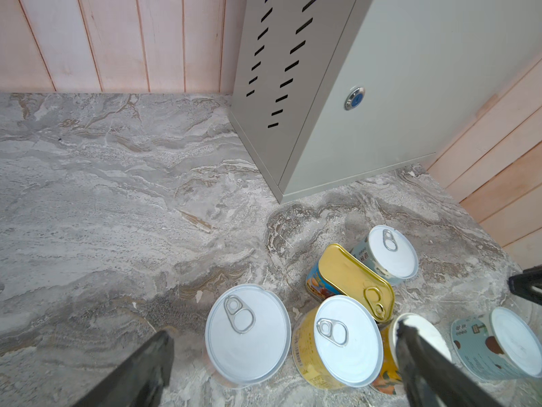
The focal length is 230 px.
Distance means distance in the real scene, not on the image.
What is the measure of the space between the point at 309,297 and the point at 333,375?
104mm

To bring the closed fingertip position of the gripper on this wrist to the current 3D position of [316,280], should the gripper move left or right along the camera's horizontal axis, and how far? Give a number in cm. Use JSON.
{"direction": "right", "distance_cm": 5.2}

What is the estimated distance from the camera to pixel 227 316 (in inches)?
7.89

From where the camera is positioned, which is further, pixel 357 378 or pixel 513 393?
pixel 513 393

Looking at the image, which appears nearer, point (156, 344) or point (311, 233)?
point (156, 344)

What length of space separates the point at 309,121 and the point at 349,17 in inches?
3.89

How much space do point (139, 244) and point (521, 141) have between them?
2.524 feet

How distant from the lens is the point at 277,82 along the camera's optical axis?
12.25 inches

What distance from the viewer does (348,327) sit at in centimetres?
22.2

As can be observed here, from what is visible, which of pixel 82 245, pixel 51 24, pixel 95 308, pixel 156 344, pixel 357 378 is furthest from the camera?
pixel 51 24

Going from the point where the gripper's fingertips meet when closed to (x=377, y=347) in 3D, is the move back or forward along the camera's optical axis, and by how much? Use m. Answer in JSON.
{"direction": "forward", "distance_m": 0.126}

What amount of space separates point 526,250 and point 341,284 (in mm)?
581

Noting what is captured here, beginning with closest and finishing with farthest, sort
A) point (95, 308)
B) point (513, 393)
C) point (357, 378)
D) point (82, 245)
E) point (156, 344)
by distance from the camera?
point (156, 344) → point (357, 378) → point (95, 308) → point (82, 245) → point (513, 393)

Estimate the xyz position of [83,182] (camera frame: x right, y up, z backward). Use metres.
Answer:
(-0.239, 0.025, -0.305)

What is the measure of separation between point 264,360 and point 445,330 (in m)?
0.302

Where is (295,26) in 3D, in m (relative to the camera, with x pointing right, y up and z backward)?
(0.028, 0.187, -0.263)

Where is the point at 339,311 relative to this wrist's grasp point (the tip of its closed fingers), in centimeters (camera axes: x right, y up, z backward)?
(6.7, -5.1, -13.7)

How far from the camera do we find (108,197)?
301 millimetres

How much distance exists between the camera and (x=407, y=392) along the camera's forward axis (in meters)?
0.080

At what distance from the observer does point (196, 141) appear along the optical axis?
15.94 inches

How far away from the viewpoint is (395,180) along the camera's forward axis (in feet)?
1.688

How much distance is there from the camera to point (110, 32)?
0.394 meters

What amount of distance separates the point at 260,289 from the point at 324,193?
246mm

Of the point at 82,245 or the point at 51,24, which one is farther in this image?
the point at 51,24

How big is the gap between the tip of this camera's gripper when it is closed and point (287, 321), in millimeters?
128

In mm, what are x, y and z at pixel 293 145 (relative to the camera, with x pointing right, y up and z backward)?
(31, 73, -311)

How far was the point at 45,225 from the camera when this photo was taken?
10.35 inches
